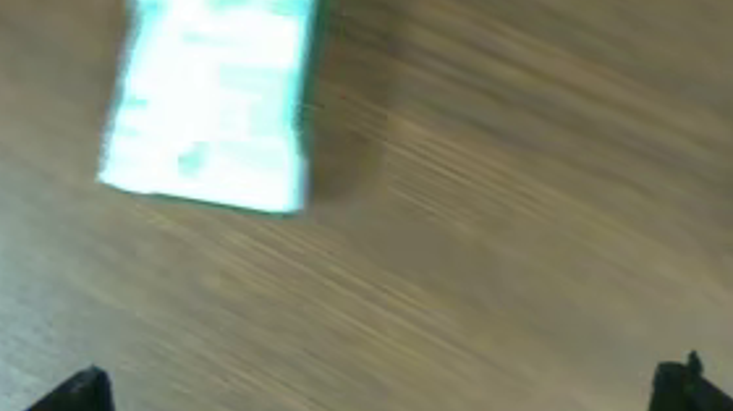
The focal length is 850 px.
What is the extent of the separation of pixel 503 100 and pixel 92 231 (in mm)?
136

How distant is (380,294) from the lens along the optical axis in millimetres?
265

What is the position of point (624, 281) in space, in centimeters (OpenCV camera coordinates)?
(7.7, 2.2, 25.6)

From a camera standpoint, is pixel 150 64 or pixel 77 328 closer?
pixel 150 64

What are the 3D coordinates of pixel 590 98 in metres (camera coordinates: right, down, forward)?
(0.067, -0.032, 0.253)

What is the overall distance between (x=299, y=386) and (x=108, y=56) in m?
0.120

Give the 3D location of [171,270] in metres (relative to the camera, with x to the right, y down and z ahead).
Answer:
(-0.061, 0.020, 0.273)

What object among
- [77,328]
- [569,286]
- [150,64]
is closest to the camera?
[150,64]

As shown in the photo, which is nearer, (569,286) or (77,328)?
(569,286)

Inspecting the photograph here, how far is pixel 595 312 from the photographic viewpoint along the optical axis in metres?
0.257

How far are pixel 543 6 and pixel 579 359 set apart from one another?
0.107 m

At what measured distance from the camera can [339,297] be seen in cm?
26.7

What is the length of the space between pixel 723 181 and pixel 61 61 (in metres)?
0.209

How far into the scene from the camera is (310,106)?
0.865ft

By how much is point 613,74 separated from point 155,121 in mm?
135

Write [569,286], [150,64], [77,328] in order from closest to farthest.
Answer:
[150,64], [569,286], [77,328]

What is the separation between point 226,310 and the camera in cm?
27.1

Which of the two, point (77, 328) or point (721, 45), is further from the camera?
point (77, 328)

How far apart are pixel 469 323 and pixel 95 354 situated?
0.389 feet

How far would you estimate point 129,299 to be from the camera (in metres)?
0.275

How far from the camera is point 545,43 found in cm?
25.3

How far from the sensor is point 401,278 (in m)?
0.264

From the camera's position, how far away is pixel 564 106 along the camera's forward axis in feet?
0.833
